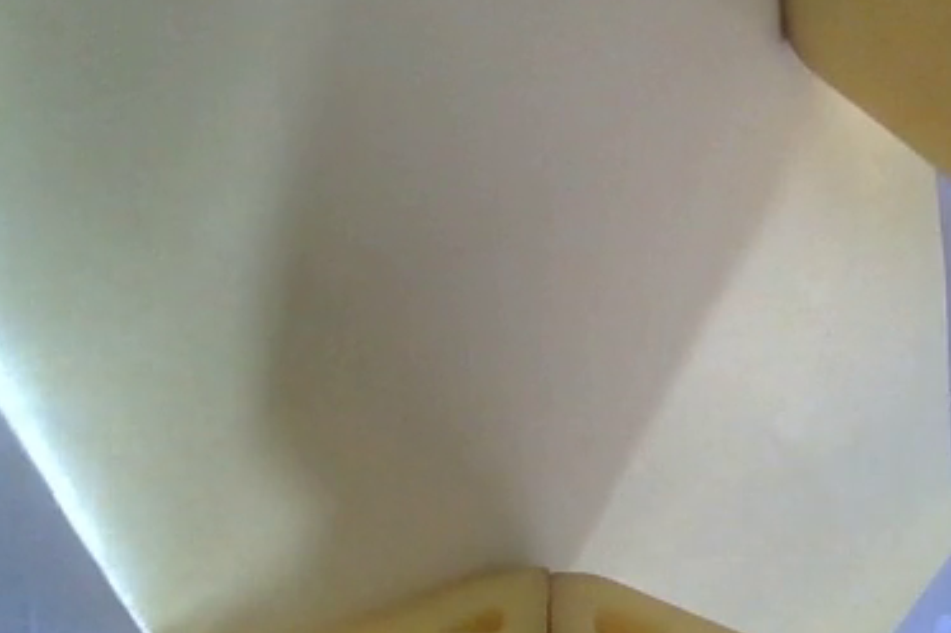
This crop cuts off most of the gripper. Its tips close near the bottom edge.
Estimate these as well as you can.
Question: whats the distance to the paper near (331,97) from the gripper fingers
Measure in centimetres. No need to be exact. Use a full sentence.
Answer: Measured at the fingertips, my distance to the paper near (331,97) is 5 centimetres.

